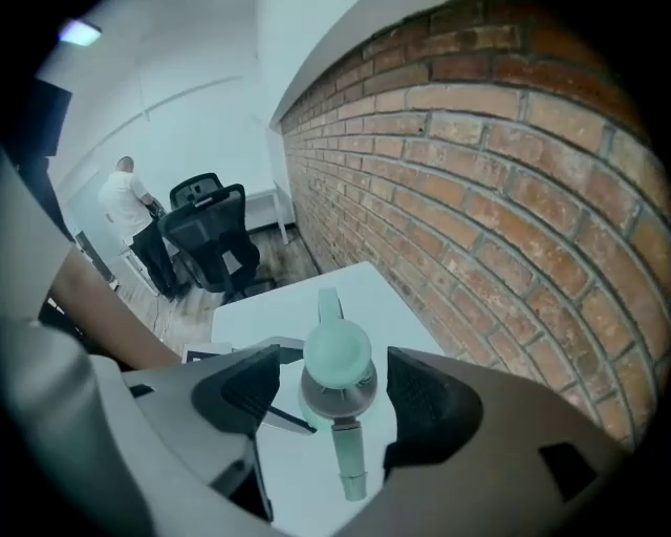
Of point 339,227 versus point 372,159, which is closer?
point 372,159

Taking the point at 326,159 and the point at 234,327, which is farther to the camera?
the point at 326,159

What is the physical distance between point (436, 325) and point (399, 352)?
386 mm

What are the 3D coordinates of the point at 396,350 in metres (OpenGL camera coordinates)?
(0.037, -0.044, -0.081)

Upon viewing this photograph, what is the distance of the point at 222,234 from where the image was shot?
87.0 centimetres

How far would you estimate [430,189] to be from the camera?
280 millimetres

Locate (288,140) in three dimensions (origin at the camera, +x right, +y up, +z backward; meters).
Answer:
(-0.414, 1.302, -1.258)

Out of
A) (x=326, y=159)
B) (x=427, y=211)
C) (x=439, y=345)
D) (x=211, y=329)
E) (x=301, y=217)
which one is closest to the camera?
(x=427, y=211)

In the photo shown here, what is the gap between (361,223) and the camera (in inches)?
23.34

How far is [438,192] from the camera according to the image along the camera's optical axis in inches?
10.40

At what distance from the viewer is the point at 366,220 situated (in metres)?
0.550

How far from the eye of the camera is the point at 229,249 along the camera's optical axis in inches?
36.58

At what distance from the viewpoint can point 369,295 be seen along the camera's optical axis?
497 mm

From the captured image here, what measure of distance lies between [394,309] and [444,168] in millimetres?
384

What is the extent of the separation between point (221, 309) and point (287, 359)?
14.33 inches

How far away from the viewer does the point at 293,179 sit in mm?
1581

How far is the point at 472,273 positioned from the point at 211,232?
3.770ft

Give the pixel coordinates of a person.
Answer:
(128,205)
